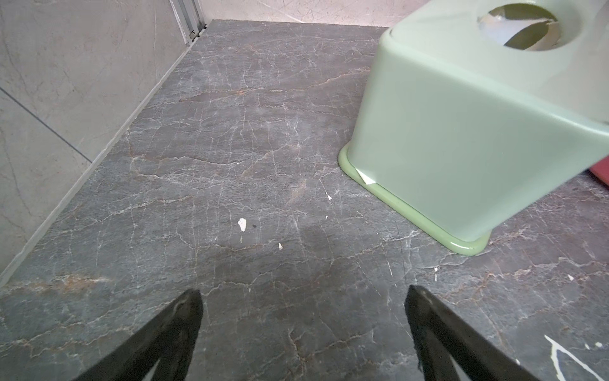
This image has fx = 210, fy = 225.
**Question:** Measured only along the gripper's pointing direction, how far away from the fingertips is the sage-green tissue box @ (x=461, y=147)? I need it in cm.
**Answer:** Still 4.3 cm.

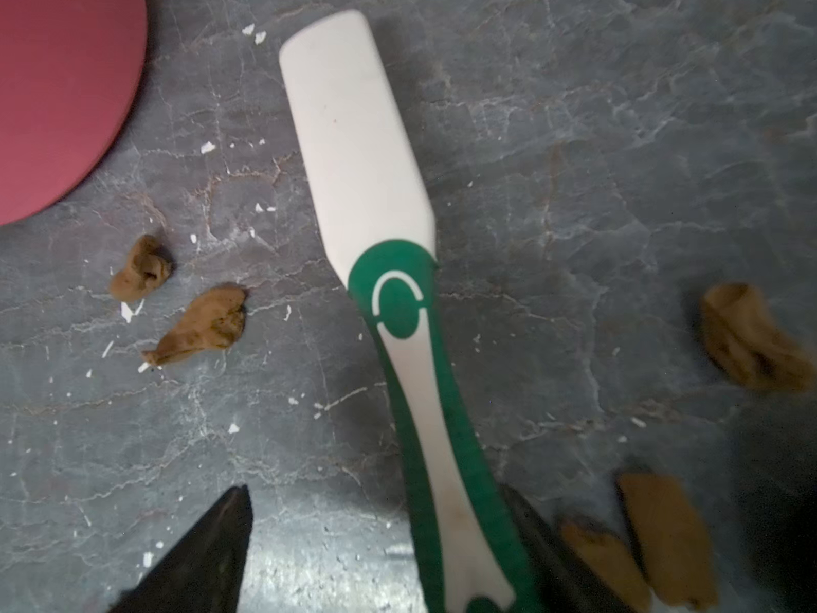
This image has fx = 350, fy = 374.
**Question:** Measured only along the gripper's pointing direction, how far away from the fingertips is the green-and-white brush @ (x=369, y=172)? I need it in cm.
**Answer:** Still 5.7 cm.

